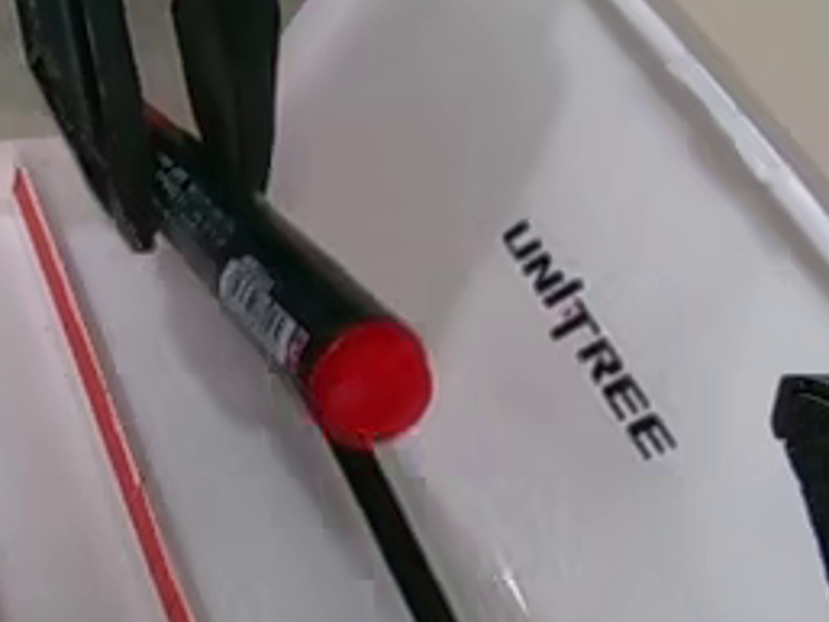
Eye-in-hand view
[INFO] closest between the lid at [511, 146] and the red marker at [311, 320]: the red marker
[INFO] estimated 3D distance, the red marker at [311, 320] to the lid at [511, 146]: 6.8 cm
[INFO] the red marker at [311, 320] grasp width: 1.9 cm
